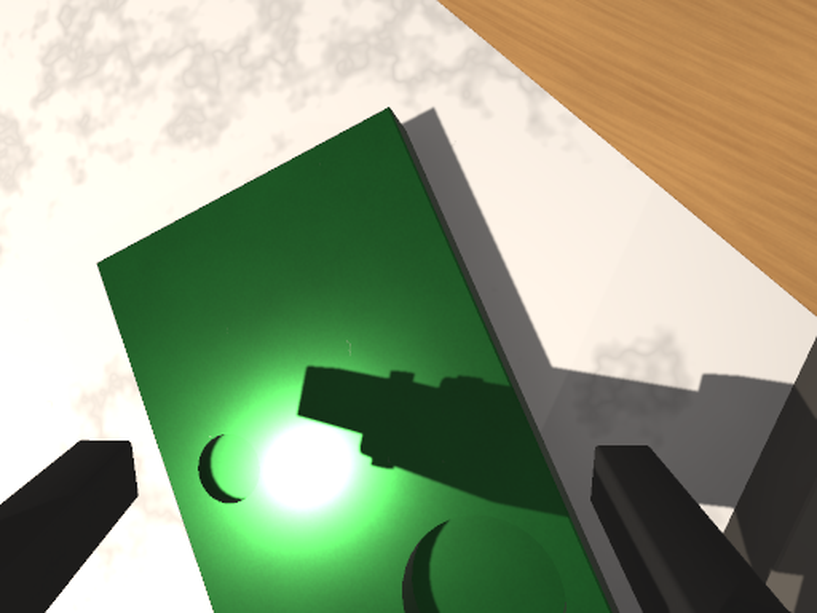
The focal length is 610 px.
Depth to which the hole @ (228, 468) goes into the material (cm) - 0.4 centimetres
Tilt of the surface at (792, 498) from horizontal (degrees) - 90°
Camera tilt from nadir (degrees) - 15°
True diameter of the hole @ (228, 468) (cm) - 1.7 centimetres
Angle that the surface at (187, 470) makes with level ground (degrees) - 0°
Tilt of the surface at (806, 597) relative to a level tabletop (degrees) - 0°
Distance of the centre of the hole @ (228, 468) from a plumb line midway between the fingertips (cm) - 4.7 centimetres
